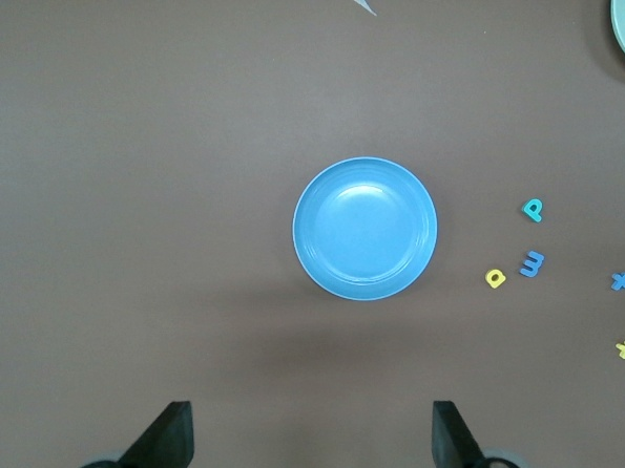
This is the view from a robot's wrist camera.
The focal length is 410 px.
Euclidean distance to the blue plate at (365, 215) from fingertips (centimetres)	42.5
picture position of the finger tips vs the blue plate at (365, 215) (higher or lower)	lower
